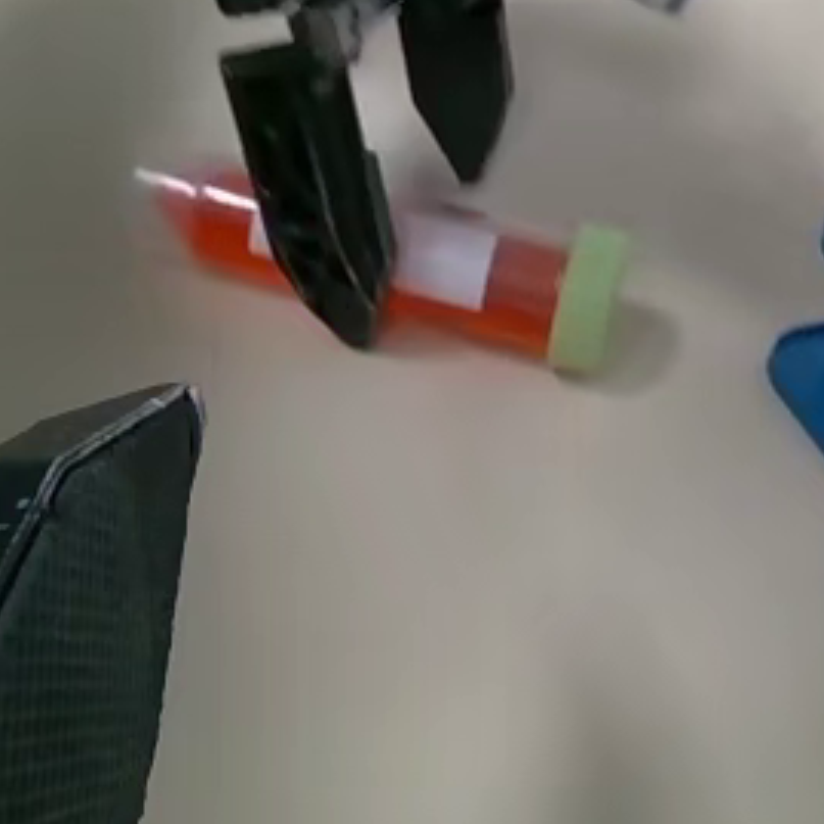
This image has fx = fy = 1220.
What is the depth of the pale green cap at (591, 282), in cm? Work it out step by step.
Physical size: about 3.4 cm
Edges: (571, 373), (604, 227)
Size in the image = sqrt((604 - 571)^2 + (373 - 227)^2) = 150 px
Distance from the camera = focal length * physical size / size in the image = 1220 * 3.4 / 150 = 27.7 cm
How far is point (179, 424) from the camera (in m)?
0.09
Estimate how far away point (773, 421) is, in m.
0.28
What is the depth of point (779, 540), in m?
0.25
